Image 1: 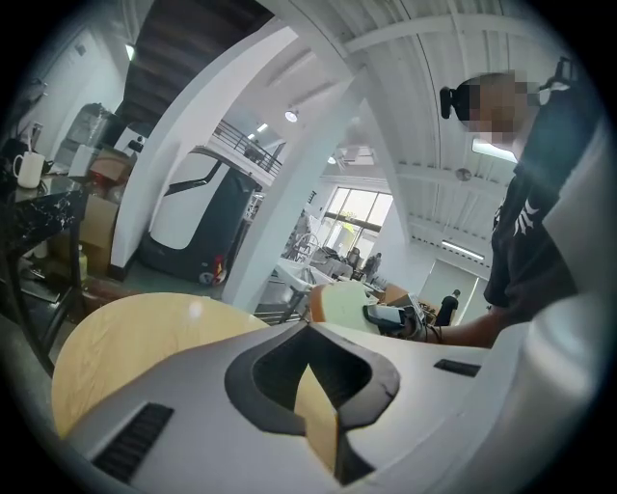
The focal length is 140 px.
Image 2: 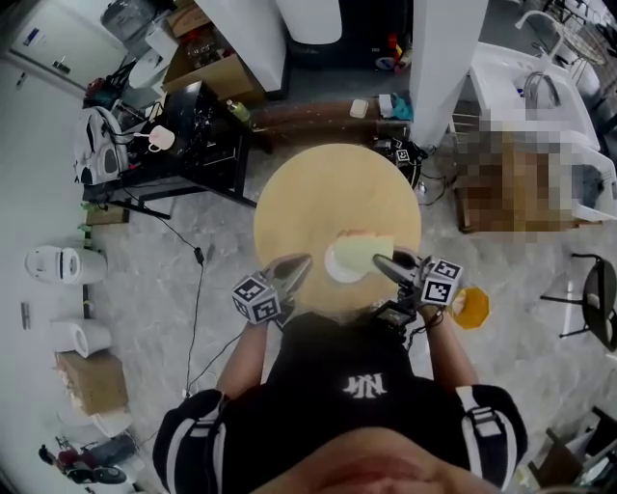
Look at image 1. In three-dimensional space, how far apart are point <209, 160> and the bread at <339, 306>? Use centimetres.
116.4
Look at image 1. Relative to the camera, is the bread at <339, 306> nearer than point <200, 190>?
Yes
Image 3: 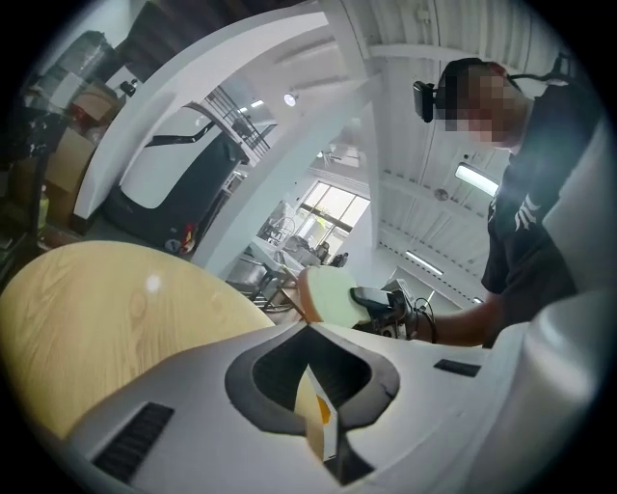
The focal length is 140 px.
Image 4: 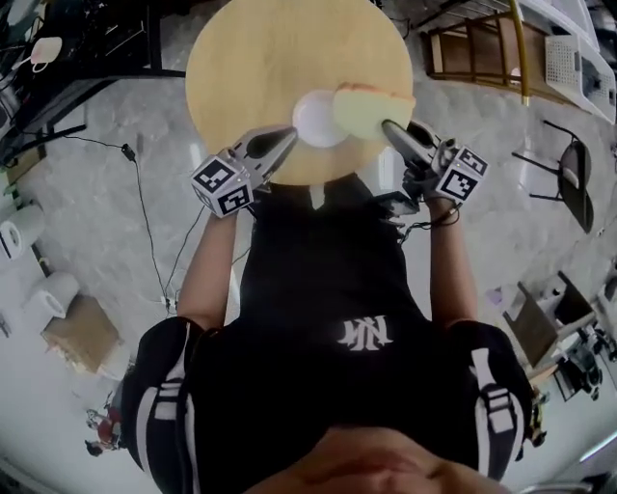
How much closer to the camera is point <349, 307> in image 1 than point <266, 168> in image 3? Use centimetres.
59.5
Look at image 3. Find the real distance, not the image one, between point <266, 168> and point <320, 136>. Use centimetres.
43.1
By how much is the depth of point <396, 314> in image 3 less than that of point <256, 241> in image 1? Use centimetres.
61.6
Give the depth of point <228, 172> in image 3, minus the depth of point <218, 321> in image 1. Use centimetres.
56.6
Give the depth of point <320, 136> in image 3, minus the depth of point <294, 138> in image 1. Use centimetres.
-463.3
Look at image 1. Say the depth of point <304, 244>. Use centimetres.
356.1
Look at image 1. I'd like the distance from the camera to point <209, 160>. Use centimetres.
79.6
